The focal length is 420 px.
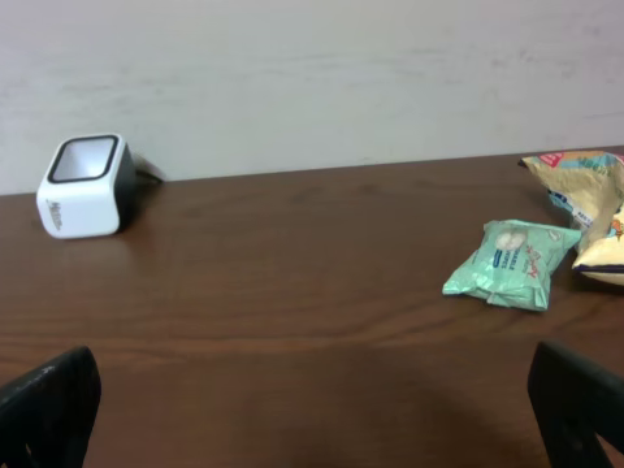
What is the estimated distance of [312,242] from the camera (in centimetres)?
45.7

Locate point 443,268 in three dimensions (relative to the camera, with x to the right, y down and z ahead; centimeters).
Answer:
(12.5, 3.3, 40.2)

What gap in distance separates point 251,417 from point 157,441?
0.200 feet

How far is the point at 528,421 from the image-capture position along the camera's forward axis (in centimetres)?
26.2

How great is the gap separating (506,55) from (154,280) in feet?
1.704

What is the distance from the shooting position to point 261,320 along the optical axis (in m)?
0.358

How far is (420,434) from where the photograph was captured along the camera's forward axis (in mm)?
260

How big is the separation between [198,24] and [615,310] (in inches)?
20.72

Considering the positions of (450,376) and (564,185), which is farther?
(564,185)

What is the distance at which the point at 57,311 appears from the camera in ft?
1.269

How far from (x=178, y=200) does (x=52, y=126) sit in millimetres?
197

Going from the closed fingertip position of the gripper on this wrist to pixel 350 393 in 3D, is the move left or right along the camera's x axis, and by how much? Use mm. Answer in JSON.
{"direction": "right", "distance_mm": 27}

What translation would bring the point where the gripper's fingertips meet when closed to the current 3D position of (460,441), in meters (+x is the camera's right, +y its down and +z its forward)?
(0.091, 0.091, 0.160)

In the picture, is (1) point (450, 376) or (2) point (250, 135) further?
(2) point (250, 135)

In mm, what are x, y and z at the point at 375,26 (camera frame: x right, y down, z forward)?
(79, -260, 527)

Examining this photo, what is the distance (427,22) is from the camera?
52.8 centimetres

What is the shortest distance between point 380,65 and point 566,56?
0.251 metres

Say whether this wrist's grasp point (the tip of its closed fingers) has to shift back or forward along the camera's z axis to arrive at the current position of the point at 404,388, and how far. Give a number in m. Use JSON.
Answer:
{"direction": "forward", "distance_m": 0.195}

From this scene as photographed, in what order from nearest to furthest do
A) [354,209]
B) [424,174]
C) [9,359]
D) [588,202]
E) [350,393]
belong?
[350,393] → [9,359] → [588,202] → [354,209] → [424,174]

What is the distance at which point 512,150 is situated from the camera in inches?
24.65

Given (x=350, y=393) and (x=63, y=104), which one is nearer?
(x=350, y=393)

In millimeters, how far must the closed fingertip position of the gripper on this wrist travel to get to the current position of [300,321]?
261

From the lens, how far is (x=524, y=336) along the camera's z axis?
1.053 feet

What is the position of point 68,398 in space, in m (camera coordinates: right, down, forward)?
(-0.047, 0.032, 0.081)

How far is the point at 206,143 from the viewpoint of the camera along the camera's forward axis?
592 millimetres

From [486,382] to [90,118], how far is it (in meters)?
0.558

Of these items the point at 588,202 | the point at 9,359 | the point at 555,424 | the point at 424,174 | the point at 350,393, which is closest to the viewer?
the point at 555,424
